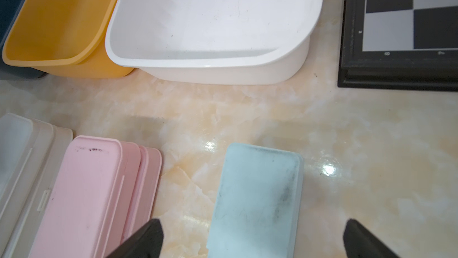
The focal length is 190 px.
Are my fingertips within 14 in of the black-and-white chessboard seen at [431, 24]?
Yes

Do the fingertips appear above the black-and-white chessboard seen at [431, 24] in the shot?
No

